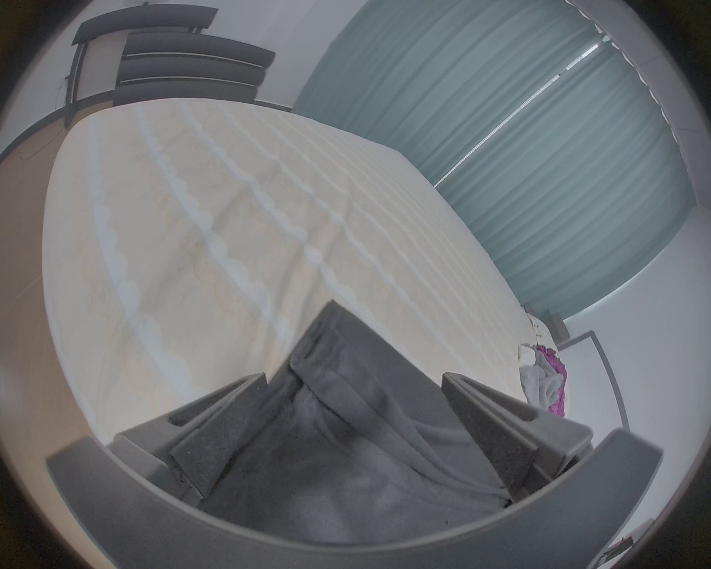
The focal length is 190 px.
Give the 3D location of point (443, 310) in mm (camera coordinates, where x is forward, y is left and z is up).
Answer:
(308, -149, -43)

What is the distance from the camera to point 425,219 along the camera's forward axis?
51.5cm

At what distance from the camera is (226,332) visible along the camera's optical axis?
11.3 centimetres

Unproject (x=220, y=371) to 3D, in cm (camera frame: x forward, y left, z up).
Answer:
(9.8, 8.4, -5.4)

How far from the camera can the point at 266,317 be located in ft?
0.446

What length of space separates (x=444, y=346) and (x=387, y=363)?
0.126 meters

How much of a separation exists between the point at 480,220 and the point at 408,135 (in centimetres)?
85.7

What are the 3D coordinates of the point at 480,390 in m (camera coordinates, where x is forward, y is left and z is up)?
(0.065, -0.052, -0.044)

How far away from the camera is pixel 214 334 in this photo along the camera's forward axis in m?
0.107

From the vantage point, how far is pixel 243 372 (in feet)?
0.352

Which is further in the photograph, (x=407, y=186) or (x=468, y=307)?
(x=407, y=186)

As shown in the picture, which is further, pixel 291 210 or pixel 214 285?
pixel 291 210

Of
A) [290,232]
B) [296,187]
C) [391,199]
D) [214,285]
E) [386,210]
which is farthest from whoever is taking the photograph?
[391,199]

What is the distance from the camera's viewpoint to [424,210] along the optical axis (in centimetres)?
57.5

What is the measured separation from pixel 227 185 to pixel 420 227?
0.404 meters

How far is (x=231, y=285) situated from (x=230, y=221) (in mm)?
67

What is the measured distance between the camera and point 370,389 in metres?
0.152

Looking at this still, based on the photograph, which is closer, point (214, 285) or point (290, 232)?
point (214, 285)

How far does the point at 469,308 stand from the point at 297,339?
0.388 meters

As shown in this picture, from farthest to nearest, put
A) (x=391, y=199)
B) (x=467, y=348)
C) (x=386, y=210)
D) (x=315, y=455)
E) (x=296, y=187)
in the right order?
(x=391, y=199), (x=386, y=210), (x=467, y=348), (x=296, y=187), (x=315, y=455)

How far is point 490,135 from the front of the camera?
951mm

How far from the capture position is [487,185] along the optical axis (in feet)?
3.696

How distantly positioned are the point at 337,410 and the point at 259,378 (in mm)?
71
